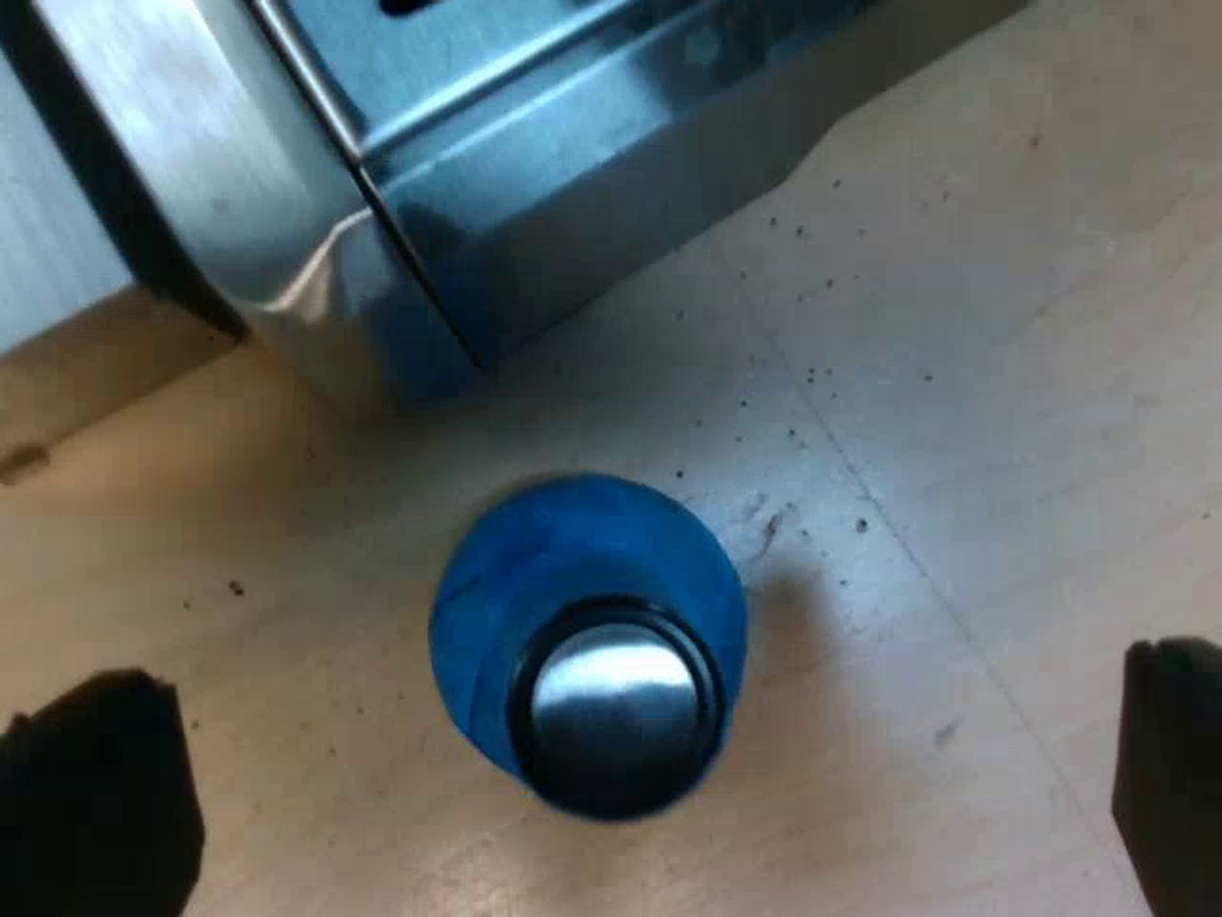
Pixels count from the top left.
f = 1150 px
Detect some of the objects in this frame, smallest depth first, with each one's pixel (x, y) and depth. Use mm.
- blue bottle: [587, 635]; 123 mm
- stainless steel appliance: [396, 197]; 135 mm

